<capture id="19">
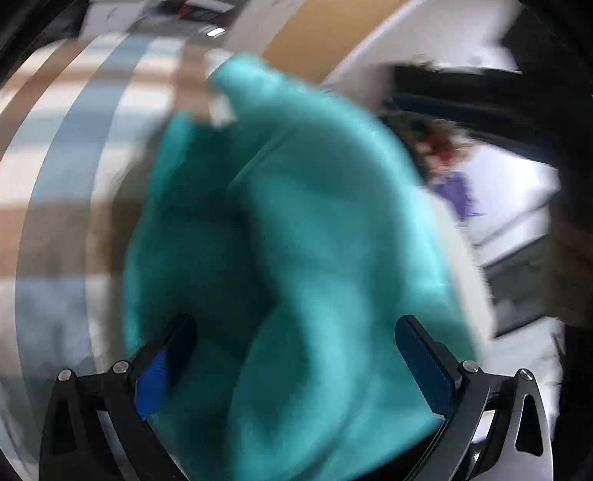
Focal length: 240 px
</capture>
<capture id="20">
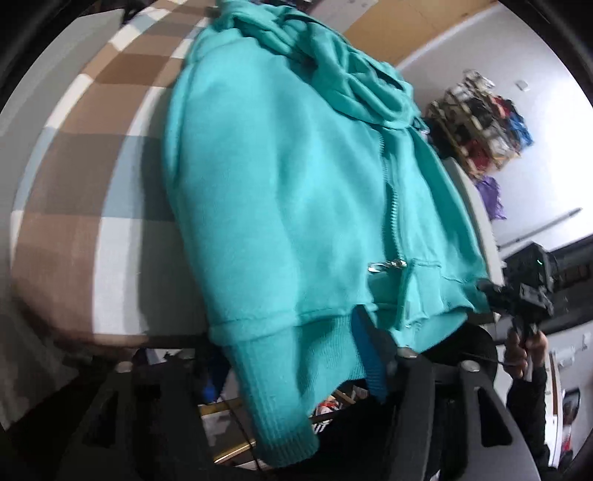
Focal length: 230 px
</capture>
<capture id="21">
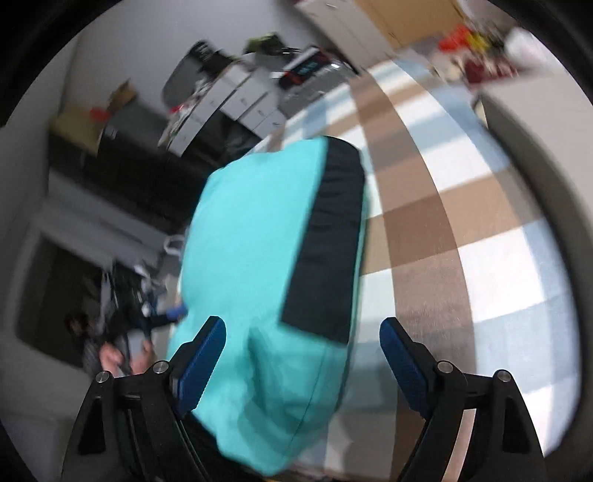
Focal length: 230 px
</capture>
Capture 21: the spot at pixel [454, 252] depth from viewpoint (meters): 0.151
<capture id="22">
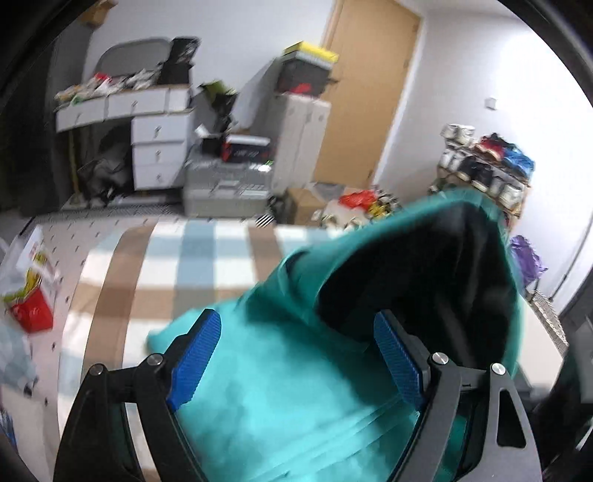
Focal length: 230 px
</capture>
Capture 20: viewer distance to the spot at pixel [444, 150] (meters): 1.102
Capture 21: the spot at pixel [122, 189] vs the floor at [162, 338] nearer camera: floor at [162, 338]
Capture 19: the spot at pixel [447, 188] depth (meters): 1.037
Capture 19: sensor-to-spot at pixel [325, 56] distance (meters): 1.572
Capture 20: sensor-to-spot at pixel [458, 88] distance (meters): 0.839
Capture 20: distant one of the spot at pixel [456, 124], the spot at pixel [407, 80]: spot at pixel [407, 80]
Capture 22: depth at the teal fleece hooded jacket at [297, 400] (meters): 0.163
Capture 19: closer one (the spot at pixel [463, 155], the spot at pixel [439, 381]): spot at pixel [439, 381]
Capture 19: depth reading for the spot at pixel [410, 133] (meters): 1.125
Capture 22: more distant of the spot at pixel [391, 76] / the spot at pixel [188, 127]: spot at pixel [391, 76]
